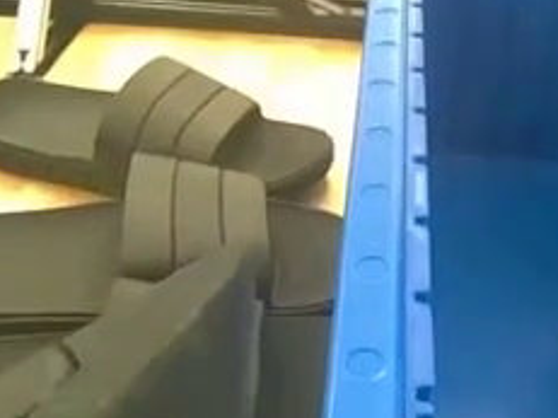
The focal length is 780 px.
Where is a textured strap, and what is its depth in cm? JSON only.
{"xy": [196, 206], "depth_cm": 44.0}
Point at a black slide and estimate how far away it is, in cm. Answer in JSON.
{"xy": [61, 134], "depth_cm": 56.1}
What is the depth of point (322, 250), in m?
0.466
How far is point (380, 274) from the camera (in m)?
0.201
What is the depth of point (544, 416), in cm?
40.0
